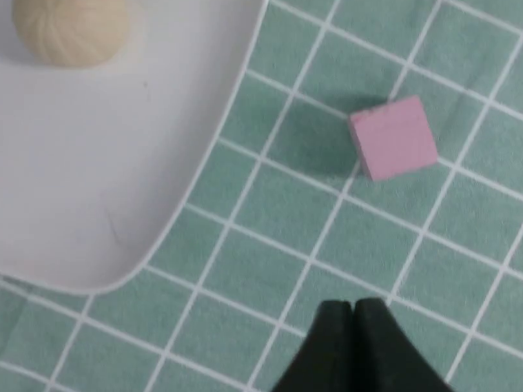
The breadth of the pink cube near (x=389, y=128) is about 3.6 cm.
